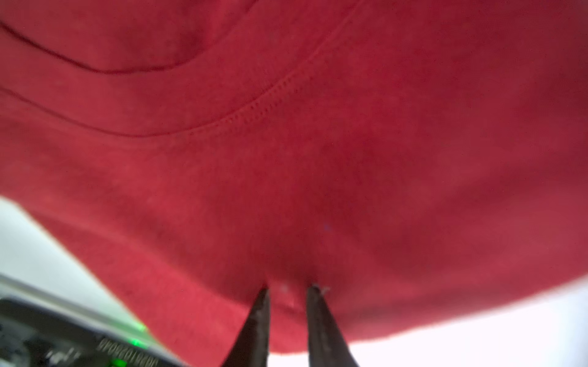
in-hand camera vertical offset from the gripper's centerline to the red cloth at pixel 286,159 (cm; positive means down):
-5.8
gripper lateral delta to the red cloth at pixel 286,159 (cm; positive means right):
-0.2
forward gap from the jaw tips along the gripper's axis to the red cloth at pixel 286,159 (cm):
1.6
